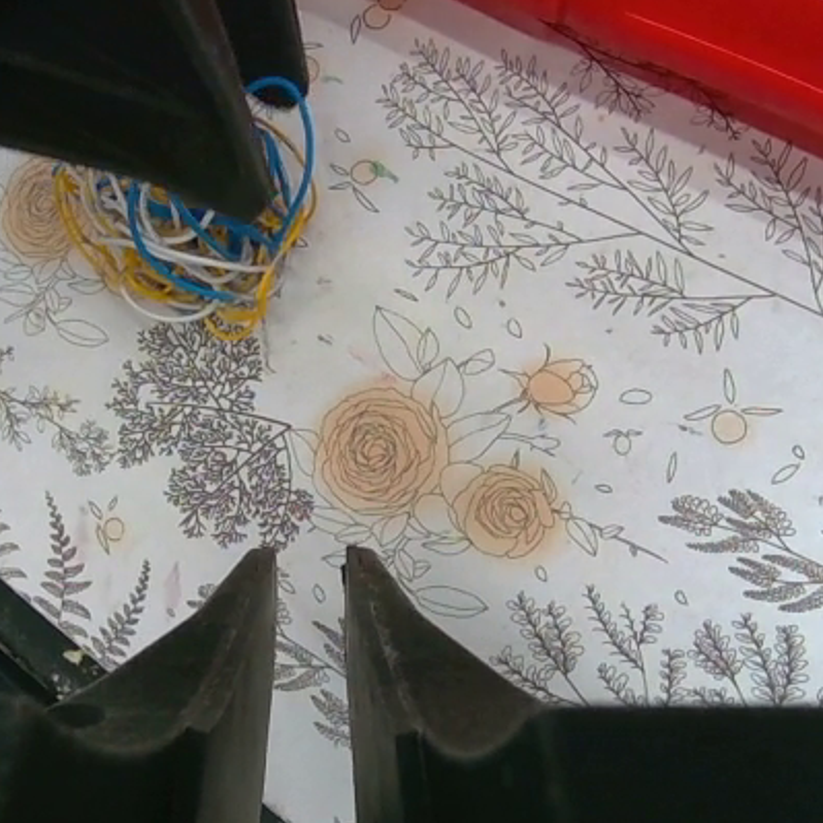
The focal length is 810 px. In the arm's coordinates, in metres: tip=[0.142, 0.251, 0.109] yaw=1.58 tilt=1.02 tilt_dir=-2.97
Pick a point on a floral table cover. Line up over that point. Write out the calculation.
Floral table cover: pixel (619, 364)
Where the gripper would land: (398, 568)
Gap right in the picture ≈ 0.065 m
Gap up in the picture ≈ 0.057 m
Picture right, in the arm's axes = (cos(yaw), sin(yaw)) = (cos(1.58), sin(1.58)) = (-0.009, 1.000)
Picture up, in the arm's axes = (-sin(yaw), cos(yaw)) = (-1.000, -0.009)
Move = gap right * picture right + gap up * picture up = 0.065 * (-0.009, 1.000) + 0.057 * (-1.000, -0.009) = (-0.058, 0.064) m
Goal = tip + move = (0.142, 0.251) + (-0.058, 0.064) = (0.084, 0.315) m
Distance to move = sqrt((-0.058)^2 + 0.064^2) = 0.086 m
Lined up to begin with (within 0.02 m)? 0.086 >= 0.02, so no
